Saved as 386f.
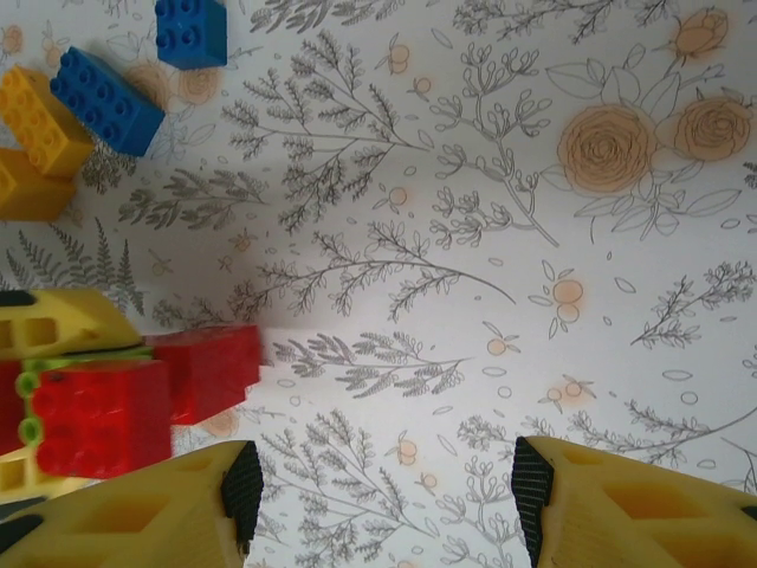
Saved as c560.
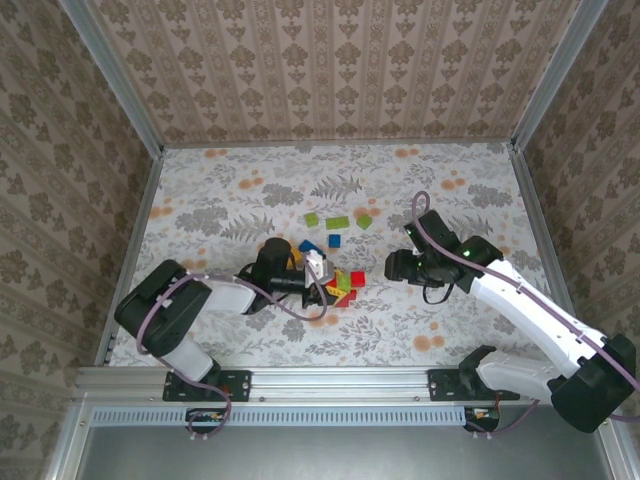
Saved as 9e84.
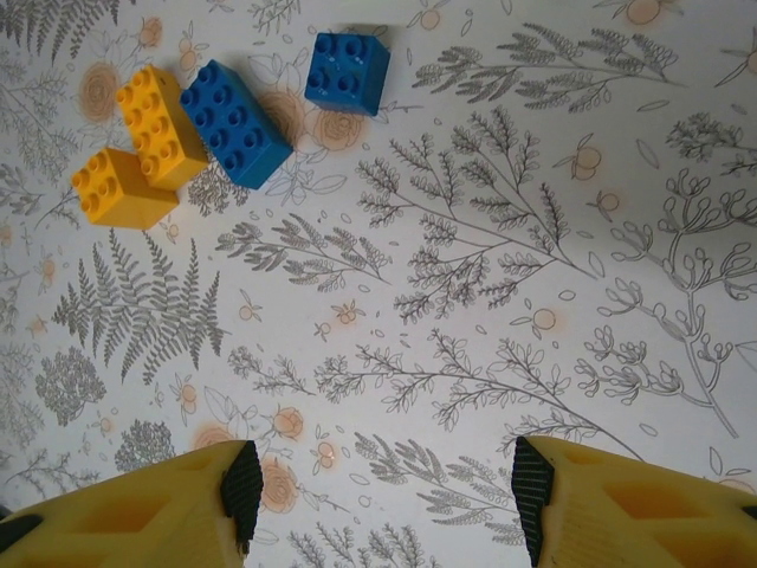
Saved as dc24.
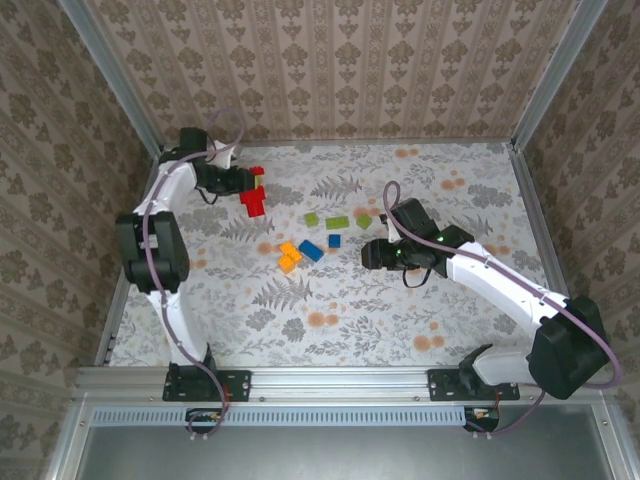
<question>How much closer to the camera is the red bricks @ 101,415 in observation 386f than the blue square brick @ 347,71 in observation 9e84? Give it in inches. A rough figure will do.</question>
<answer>3</answer>
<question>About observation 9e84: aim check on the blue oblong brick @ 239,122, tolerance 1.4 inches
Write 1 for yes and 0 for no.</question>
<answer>0</answer>
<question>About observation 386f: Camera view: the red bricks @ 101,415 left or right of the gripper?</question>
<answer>left</answer>
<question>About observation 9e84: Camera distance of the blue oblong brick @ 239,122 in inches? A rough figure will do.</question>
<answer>9</answer>
